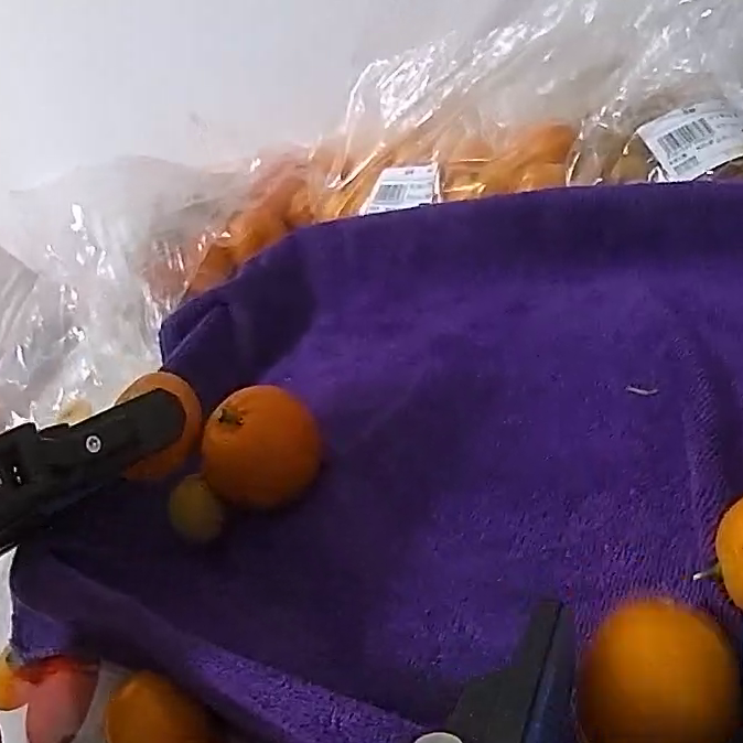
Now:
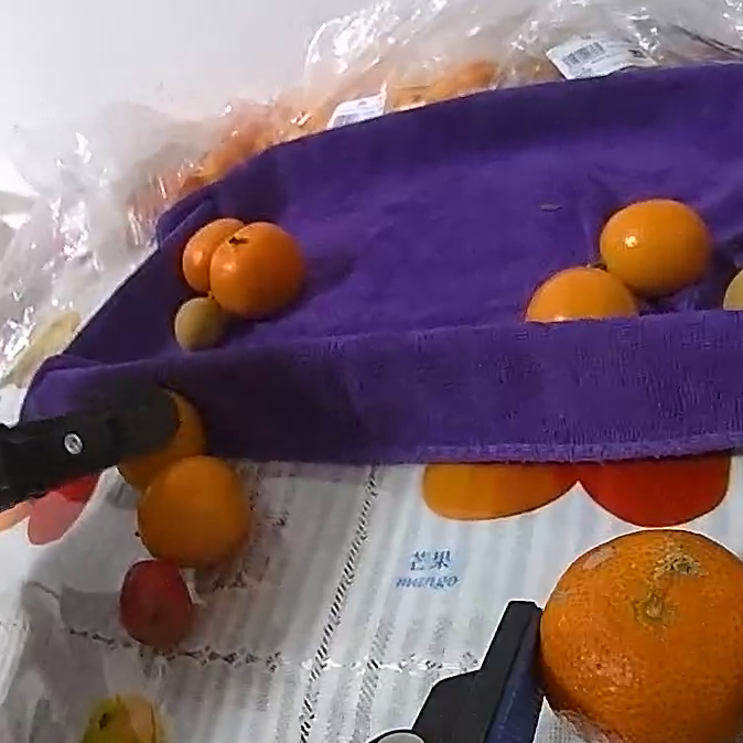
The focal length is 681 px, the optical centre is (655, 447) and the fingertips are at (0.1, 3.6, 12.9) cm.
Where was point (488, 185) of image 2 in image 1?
[561, 325]
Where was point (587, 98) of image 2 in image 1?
[692, 211]
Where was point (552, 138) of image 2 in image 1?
[645, 255]
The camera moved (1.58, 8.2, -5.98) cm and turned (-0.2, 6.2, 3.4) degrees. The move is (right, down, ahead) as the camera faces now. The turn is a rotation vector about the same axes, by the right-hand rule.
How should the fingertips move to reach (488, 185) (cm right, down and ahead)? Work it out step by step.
In image 1: (561, 325)
Lens distortion: too large to triangulate
Estimated depth: about 29.3 cm
Right of the camera: about -7.8 cm
Down from the camera: about -12.2 cm
Offset = (right, down, depth) - fingertips = (-7.8, -12.2, 29.3) - (0.1, 3.6, 12.9) = (-7.9, -15.8, 16.4) cm
Between the fingers? no
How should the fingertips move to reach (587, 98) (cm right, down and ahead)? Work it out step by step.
In image 1: (692, 211)
Lens distortion: too large to triangulate
Estimated depth: about 29.5 cm
Right of the camera: about -3.3 cm
Down from the camera: about -16.8 cm
Offset = (right, down, depth) - fingertips = (-3.3, -16.8, 29.5) - (0.1, 3.6, 12.9) = (-3.4, -20.4, 16.6) cm
Between the fingers? no
